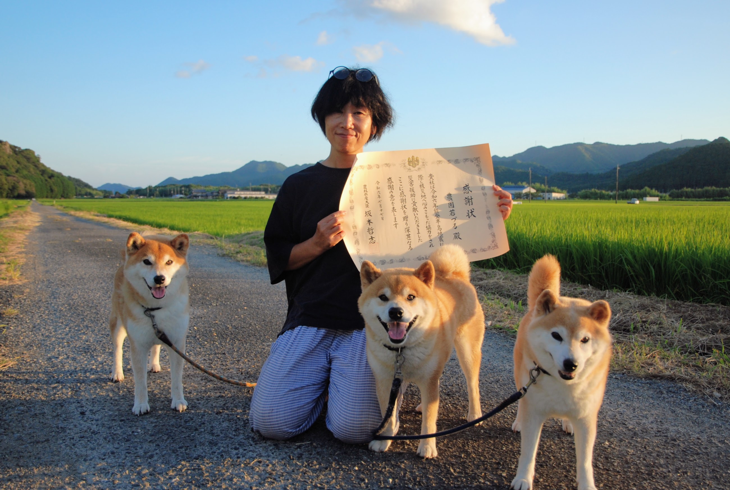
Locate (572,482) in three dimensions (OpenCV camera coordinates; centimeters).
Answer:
(114, 130, 230)

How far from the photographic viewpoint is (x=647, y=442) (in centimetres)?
265

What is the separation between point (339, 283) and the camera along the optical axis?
10.8ft

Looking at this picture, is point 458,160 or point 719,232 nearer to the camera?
point 458,160

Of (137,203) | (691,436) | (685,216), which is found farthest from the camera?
(137,203)

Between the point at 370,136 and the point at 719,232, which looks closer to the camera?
the point at 370,136

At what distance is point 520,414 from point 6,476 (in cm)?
288

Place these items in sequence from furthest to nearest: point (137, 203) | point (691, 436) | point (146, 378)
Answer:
point (137, 203) > point (146, 378) > point (691, 436)

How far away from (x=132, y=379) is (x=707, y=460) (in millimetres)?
4325

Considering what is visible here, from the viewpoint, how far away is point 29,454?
254cm

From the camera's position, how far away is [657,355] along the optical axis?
395cm

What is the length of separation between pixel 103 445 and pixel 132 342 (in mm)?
767

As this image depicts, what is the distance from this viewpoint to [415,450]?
268 cm

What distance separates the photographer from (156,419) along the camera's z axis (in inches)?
119

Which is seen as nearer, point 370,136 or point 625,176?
point 370,136

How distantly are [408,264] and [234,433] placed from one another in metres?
1.73

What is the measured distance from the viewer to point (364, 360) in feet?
10.0

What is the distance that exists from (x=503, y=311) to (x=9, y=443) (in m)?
4.98

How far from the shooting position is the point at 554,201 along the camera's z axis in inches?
1930

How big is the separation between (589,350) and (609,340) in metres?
0.17

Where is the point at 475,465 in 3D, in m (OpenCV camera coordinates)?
(0.65, 1.29, 2.46)

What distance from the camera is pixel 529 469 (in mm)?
2213

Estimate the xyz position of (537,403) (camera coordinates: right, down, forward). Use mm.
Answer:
(903, 829, 2199)
